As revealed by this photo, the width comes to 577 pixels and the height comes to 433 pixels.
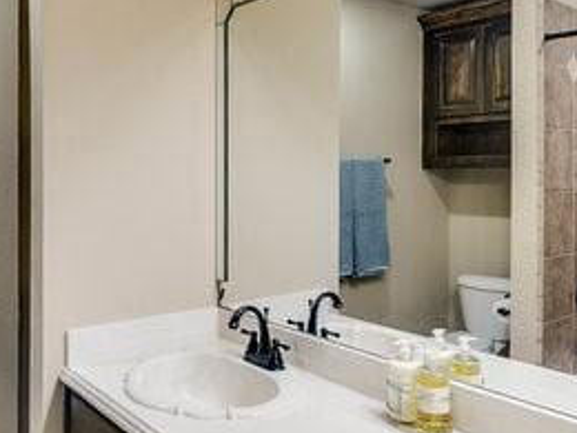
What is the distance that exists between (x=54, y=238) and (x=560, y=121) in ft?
4.36

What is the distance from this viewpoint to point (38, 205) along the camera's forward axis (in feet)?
5.85

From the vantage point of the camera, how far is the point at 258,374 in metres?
1.78

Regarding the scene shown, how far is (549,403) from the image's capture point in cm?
131

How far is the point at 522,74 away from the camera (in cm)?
135

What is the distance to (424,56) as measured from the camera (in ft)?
5.10

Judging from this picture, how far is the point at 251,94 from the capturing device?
2.06m

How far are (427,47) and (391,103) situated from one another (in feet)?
0.62

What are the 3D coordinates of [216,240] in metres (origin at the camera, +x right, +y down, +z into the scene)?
(-0.24, 0.07, 2.15)

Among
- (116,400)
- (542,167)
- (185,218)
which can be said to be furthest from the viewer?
(185,218)

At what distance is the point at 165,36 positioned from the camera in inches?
77.3

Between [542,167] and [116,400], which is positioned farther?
[116,400]

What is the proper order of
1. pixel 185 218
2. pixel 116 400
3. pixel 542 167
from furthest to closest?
pixel 185 218 → pixel 116 400 → pixel 542 167

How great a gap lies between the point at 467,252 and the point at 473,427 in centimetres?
37

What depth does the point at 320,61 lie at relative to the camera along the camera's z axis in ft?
6.08

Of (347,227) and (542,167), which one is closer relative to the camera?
(542,167)

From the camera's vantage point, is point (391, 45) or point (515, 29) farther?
point (391, 45)

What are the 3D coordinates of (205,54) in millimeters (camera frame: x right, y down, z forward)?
(-278, -543, 2068)

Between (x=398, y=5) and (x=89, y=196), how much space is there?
40.0 inches

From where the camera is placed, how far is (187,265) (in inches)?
82.0

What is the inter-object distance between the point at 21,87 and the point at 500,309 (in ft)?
6.11

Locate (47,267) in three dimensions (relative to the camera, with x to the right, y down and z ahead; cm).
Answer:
(-67, 13, 178)

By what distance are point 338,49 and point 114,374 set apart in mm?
1094
